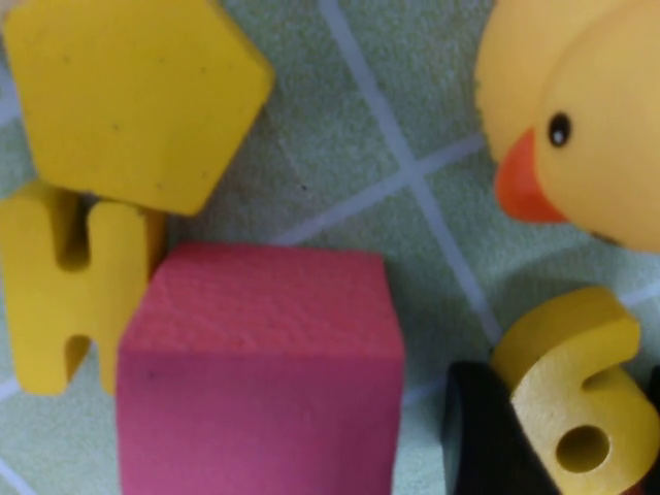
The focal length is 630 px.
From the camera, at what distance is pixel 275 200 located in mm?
100

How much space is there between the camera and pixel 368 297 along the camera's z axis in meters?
0.085

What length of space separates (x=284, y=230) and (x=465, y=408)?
0.130 ft

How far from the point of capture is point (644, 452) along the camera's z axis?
0.106 metres

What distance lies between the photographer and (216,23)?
0.078 meters

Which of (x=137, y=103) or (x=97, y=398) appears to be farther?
(x=97, y=398)

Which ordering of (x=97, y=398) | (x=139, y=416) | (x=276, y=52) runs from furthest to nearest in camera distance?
(x=97, y=398)
(x=276, y=52)
(x=139, y=416)

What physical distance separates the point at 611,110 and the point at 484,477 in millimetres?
44

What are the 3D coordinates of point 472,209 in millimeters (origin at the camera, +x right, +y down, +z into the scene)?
(23, -7, 102)

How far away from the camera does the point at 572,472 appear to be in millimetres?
105

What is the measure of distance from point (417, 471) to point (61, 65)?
0.307 feet

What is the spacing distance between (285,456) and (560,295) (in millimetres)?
59

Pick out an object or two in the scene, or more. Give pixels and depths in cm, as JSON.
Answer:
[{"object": "yellow pentagon block", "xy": [134, 98], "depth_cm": 8.2}, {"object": "pink cube", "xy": [259, 371], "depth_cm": 7.1}, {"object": "yellow duck", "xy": [589, 112], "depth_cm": 6.2}]

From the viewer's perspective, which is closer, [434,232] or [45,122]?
[45,122]

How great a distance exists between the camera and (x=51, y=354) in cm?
9.6

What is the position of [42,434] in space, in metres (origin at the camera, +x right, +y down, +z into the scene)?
(-0.053, 0.033, 0.116)

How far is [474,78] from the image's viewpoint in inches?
3.51

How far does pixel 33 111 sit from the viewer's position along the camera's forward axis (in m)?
0.082
